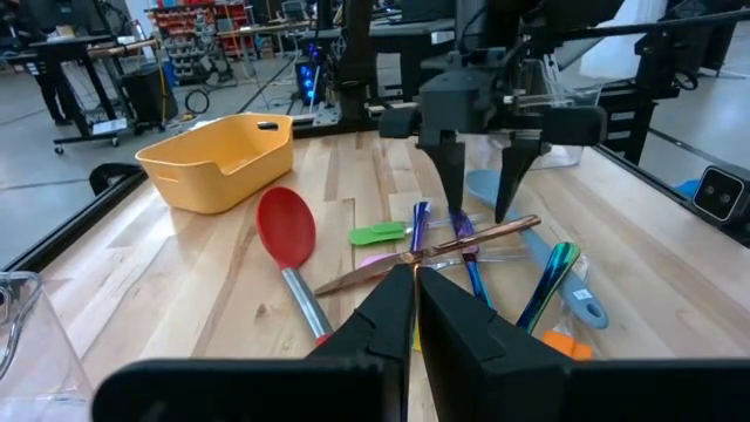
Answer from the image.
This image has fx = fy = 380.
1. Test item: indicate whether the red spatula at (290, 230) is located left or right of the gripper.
left
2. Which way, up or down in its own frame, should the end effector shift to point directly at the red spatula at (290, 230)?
down
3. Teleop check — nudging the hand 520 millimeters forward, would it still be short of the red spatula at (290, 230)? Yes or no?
no
